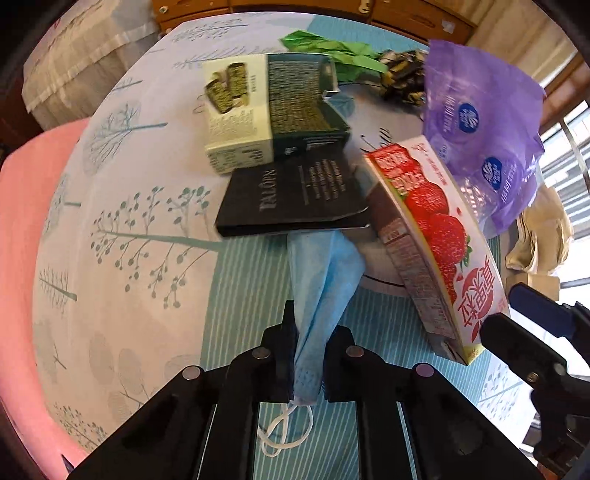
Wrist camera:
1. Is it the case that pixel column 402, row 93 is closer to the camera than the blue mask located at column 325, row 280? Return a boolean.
False
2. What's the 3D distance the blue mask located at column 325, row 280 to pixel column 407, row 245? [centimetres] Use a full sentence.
The vector from the blue mask located at column 325, row 280 to pixel column 407, row 245 has a length of 3.8cm.
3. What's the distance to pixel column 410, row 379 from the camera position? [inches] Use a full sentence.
Pixel column 410, row 379 is at a depth of 2.6in.
